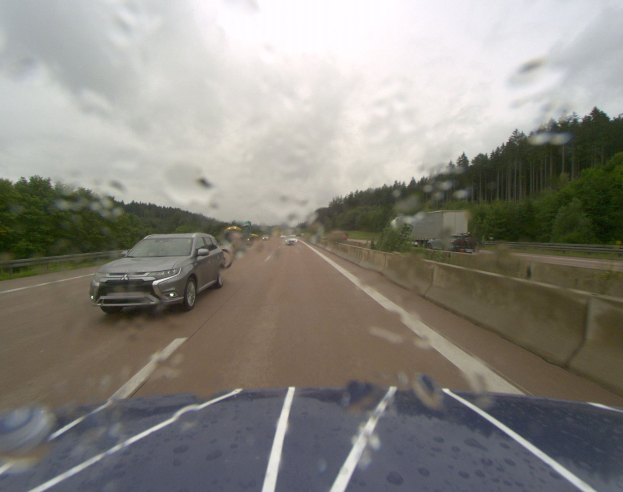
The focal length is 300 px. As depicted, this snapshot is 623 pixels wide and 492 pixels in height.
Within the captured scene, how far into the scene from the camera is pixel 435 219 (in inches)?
1288

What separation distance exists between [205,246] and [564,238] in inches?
1955

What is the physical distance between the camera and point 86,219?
54.6 meters

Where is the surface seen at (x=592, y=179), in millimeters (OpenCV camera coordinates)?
(38418, -9279, 43935)

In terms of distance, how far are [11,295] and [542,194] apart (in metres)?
84.1

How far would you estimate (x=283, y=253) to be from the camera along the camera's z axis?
25.0 m

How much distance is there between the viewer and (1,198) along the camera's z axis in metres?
38.9

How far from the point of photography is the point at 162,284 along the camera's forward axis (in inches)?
219

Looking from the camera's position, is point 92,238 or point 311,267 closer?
point 311,267

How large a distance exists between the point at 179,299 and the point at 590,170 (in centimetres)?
6298

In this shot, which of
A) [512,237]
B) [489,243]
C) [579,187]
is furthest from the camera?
[512,237]

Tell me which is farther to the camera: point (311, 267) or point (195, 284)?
point (311, 267)

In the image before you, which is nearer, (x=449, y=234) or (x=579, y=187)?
(x=449, y=234)

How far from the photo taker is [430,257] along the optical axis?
472 inches

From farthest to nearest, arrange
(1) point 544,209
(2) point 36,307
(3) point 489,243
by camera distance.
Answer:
(1) point 544,209 > (3) point 489,243 > (2) point 36,307

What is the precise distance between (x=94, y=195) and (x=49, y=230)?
40.7 ft

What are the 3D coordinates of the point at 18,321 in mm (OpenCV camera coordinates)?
(-6305, 1610, 6075)

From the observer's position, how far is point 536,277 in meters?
6.94

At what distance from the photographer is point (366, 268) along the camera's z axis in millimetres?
12575

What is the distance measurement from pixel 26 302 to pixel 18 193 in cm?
4738

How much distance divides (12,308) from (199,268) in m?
5.16

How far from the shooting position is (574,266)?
1600cm

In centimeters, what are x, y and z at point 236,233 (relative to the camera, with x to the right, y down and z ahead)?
(-1172, -189, 4506)
